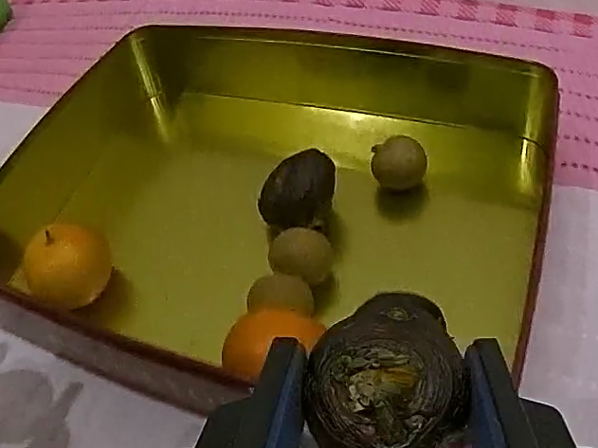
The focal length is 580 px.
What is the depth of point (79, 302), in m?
0.221
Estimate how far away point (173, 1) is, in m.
0.414
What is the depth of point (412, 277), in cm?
23.9
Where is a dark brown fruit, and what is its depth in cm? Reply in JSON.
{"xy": [386, 384], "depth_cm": 10.0}
